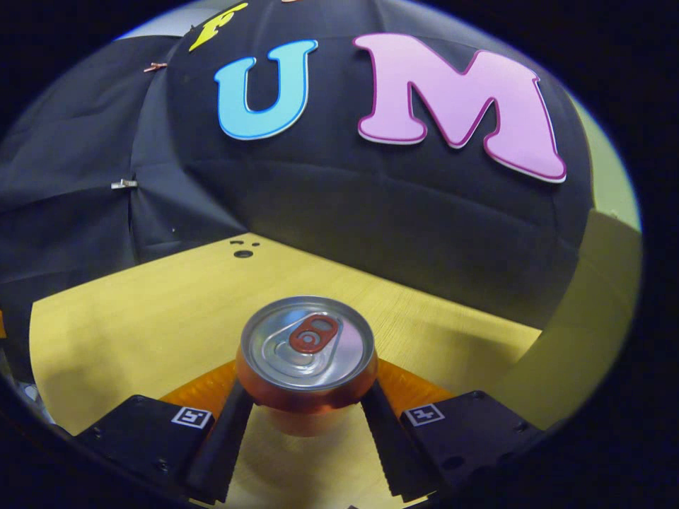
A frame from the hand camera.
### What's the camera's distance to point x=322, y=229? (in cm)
54.6 cm

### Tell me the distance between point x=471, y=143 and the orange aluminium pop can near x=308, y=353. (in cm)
38.2 cm

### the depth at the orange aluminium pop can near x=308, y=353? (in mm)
84 mm

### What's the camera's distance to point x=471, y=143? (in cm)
27.1 cm

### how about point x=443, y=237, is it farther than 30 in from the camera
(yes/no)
no

